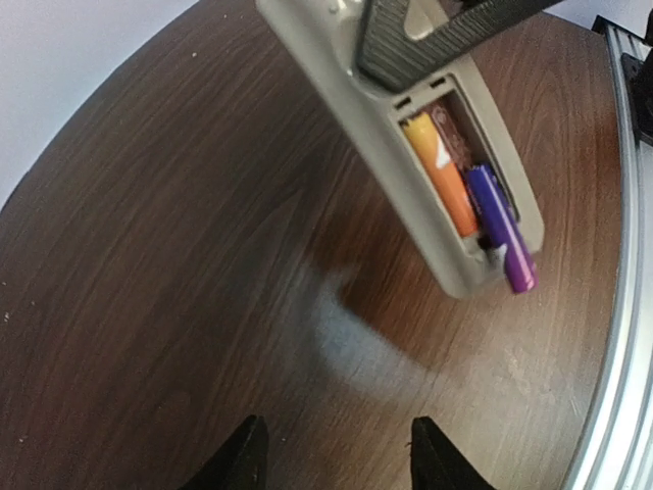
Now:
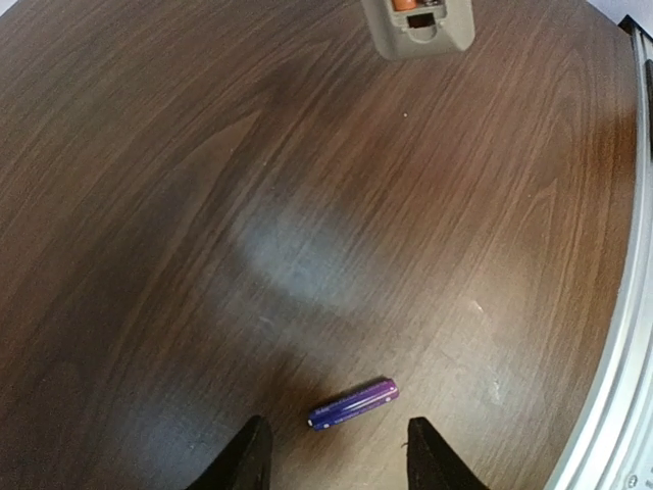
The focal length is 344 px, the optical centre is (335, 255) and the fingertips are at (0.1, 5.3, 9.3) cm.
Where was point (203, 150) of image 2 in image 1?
[267, 224]
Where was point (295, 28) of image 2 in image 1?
[316, 116]
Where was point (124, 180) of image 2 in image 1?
[210, 253]
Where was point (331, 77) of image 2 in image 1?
[348, 157]
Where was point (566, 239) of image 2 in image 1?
[558, 239]
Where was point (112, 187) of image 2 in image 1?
[201, 259]
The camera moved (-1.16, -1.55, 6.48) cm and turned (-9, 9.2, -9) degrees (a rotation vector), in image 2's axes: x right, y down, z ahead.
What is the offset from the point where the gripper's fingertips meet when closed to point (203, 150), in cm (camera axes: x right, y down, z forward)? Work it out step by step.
Match in image 1: (267, 224)
Lens distortion: too large to triangulate
Depth ~ 18.1 cm
Right of the camera ~ -7.5 cm
Down from the camera ~ -6.0 cm
Offset = (right, down, depth) - fingertips = (-7.5, -6.0, 18.1) - (0.1, 5.3, 9.3) = (-7.6, -11.3, 8.8) cm
If I closed now, would that point be between the fingertips? no
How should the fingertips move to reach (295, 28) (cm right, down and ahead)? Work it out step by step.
Match in image 1: (316, 116)
Lens distortion: too large to triangulate
Depth ~ 21.4 cm
Right of the camera ~ -2.9 cm
Down from the camera ~ -16.7 cm
Offset = (right, down, depth) - fingertips = (-2.9, -16.7, 21.4) - (0.1, 5.3, 9.3) = (-3.0, -22.0, 12.1) cm
If I closed now, would that point be between the fingertips? no
